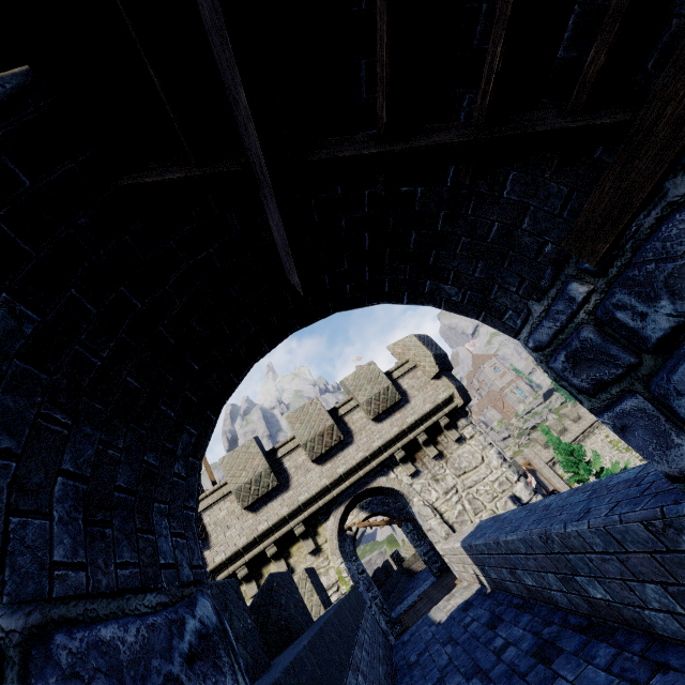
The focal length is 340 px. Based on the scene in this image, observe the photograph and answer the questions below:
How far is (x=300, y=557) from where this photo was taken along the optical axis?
34.9ft

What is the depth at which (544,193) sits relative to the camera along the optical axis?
1.89 m

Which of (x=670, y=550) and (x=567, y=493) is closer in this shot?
(x=670, y=550)

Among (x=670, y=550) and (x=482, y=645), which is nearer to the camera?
(x=670, y=550)

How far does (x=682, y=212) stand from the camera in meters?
1.47

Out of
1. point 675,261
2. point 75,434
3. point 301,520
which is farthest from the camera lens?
point 301,520

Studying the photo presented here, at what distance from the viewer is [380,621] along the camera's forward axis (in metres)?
10.1

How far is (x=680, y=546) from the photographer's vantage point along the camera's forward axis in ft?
7.29

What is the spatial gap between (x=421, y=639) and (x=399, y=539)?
2297 inches

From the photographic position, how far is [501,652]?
4.82 m

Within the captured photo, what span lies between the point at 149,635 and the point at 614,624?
451cm

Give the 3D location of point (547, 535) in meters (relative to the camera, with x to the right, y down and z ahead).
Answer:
(2.25, 2.13, 3.77)

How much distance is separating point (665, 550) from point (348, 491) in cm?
995

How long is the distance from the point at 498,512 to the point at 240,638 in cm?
968

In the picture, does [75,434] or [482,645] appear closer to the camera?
[75,434]

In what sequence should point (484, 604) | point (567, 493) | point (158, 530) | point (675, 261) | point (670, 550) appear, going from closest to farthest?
point (675, 261), point (158, 530), point (670, 550), point (567, 493), point (484, 604)

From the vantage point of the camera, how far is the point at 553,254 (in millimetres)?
2092

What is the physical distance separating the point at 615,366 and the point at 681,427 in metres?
0.46

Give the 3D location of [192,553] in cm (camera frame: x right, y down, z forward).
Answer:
(-91, 128, 208)

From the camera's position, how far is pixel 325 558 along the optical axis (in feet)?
34.7

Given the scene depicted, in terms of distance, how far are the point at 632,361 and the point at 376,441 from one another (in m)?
10.4

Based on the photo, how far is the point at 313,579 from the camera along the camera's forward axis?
27.3 feet

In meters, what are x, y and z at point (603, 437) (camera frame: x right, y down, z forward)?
(35.62, 12.95, 46.81)
